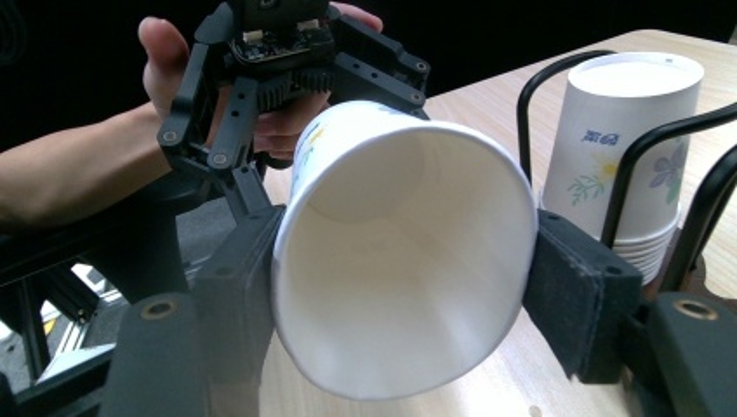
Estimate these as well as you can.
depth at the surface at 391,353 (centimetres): 10
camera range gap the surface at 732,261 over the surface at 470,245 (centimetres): 12
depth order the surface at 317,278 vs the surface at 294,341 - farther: surface at 317,278
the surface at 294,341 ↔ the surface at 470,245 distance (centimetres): 6
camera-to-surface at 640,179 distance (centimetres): 18
